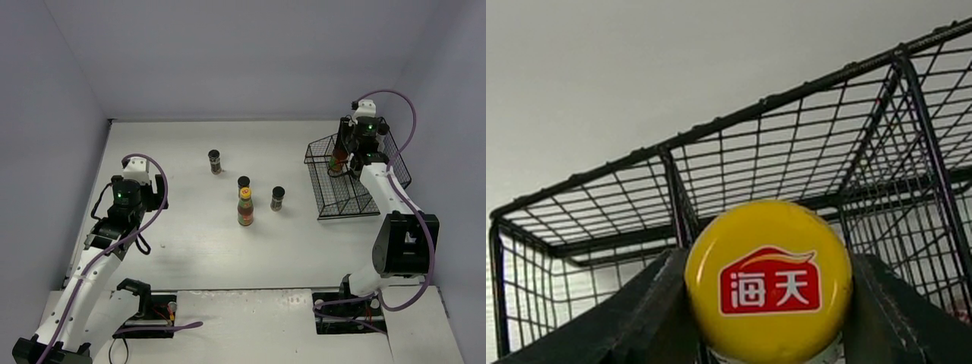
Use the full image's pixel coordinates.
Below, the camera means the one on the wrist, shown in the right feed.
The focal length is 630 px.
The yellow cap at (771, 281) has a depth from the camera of 0.12 m.
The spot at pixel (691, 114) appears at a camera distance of 0.37 m.
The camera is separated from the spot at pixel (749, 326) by 0.12 m.
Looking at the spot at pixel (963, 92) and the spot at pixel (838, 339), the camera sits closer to the spot at pixel (838, 339).
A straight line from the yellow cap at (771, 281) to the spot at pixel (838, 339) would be 0.02 m long.
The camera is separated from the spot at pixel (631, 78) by 0.38 m.
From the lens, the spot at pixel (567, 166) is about 0.37 m away.
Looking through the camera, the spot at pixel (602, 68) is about 0.38 m away.
